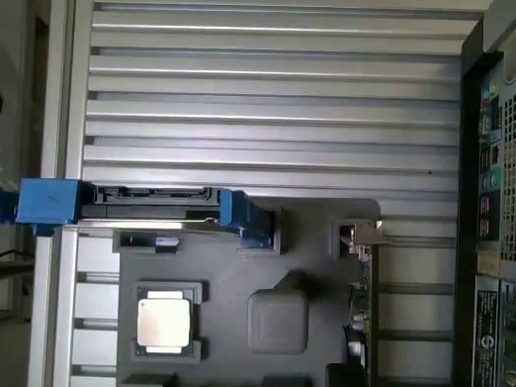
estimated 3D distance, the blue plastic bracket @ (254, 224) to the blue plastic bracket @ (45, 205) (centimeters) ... 9.8
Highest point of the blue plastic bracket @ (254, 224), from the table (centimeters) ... 16.9
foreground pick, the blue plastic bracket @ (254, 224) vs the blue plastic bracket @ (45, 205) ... blue plastic bracket @ (45, 205)
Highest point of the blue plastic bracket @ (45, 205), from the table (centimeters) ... 16.5
